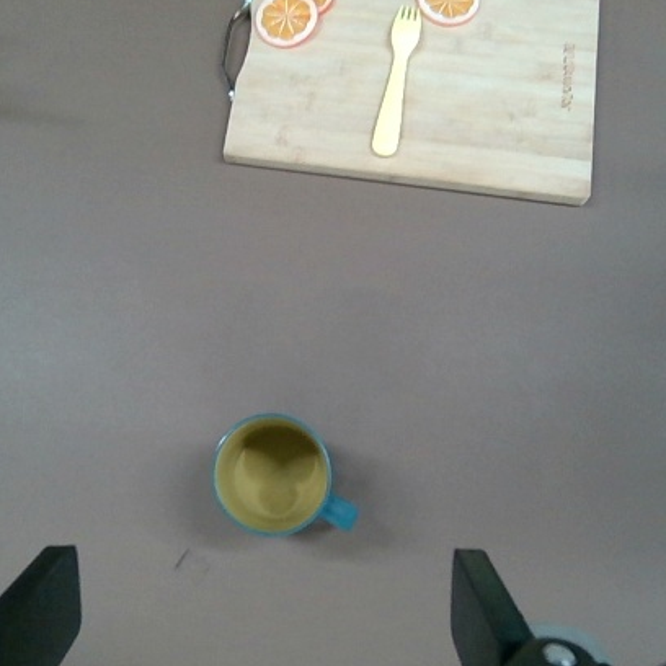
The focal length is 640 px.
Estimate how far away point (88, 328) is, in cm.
55.6
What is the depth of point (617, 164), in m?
0.581
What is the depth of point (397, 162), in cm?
56.6
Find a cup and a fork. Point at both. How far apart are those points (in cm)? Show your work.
Cup: pixel (273, 470), depth ≈ 49.5 cm
Fork: pixel (407, 22), depth ≈ 59.0 cm
Offset across the image ≈ 41.9 cm
Depth offset = 59.0 − 49.5 = 9.5 cm
Distance = √(offset across the image² + depth offset²) = √(41.9² + 9.5²) = 43.0 cm
